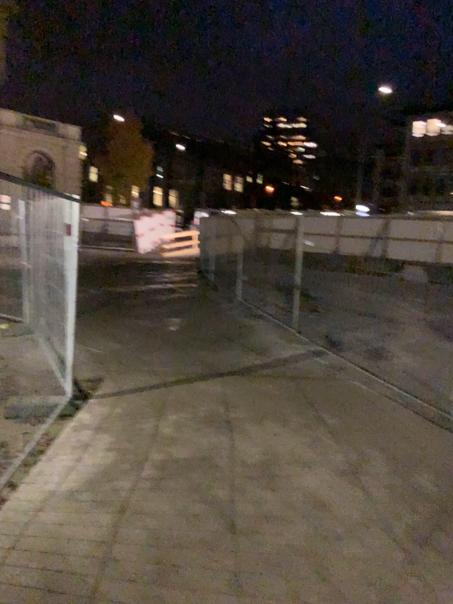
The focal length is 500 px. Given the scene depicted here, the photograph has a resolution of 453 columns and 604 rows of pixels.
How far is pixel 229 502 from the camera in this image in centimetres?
284

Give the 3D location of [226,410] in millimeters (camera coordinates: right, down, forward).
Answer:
(9, 1069, 4672)

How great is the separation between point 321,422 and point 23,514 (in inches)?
106

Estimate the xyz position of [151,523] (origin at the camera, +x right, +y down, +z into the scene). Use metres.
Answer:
(-0.38, 1.16, 2.56)

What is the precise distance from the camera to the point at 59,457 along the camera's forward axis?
129 inches

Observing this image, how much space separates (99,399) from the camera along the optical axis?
15.4ft

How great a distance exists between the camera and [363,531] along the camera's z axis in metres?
2.62

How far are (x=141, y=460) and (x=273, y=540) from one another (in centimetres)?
118

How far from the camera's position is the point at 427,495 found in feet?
10.0

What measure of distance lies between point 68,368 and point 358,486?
2.39m

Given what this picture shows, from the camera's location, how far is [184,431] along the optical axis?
13.1 feet

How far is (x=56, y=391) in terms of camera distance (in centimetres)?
407

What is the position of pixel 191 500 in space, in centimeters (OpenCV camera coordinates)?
(-19, 116, 284)

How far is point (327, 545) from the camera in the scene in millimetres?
2479

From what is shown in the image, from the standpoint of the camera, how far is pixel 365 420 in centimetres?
466
